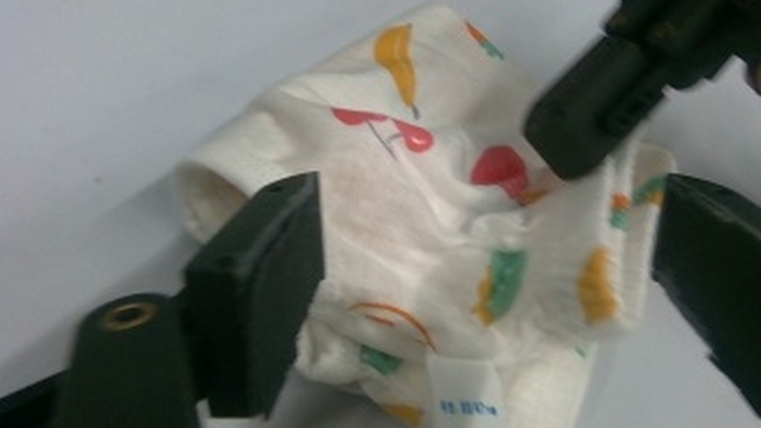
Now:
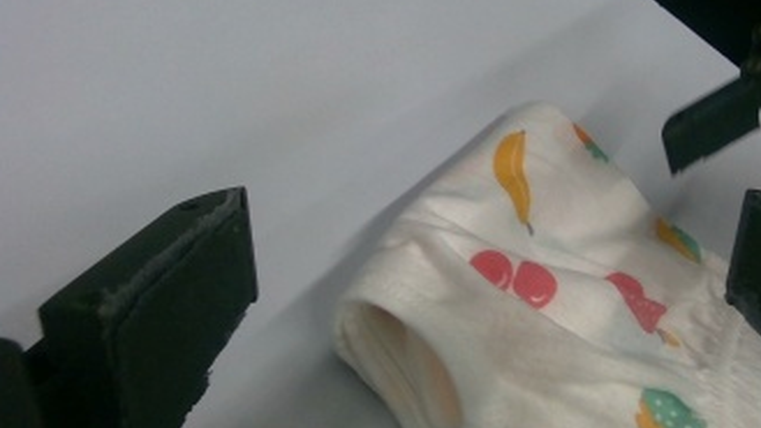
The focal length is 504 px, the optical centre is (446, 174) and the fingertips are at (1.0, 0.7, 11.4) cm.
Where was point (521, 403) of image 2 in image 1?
[362, 258]
